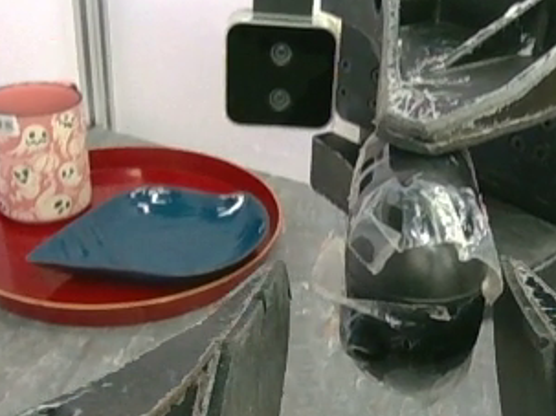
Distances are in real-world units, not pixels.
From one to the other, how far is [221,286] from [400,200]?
53.9 centimetres

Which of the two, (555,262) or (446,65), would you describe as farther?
(555,262)

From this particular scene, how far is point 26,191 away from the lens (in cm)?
72.5

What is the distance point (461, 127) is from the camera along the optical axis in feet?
0.431

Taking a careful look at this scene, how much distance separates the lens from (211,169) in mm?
838

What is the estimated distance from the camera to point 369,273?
11.2 cm

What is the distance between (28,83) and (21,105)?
54mm

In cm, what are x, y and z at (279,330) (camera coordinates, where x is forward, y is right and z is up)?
(13.5, 0.1, -2.3)

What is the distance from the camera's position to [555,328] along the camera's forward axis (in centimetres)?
10.3

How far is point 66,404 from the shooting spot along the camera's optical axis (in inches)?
3.39

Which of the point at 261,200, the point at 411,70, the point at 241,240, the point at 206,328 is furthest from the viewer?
the point at 261,200

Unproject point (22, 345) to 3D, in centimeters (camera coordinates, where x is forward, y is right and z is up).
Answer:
(60.2, -19.5, -10.7)

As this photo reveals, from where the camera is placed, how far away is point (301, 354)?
594 mm

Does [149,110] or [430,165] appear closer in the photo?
[430,165]

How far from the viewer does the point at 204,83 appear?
36.04 inches

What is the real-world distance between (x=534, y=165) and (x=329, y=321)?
448 millimetres

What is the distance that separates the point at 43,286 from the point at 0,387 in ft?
0.372

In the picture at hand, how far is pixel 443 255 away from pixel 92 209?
643mm

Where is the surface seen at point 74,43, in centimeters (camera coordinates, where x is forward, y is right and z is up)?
(95.0, -25.1, 20.8)

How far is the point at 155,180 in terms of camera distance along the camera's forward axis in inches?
33.07

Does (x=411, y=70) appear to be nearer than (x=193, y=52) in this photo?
Yes

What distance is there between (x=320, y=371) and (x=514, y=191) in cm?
39.8

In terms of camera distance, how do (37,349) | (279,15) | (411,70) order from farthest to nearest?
1. (37,349)
2. (279,15)
3. (411,70)
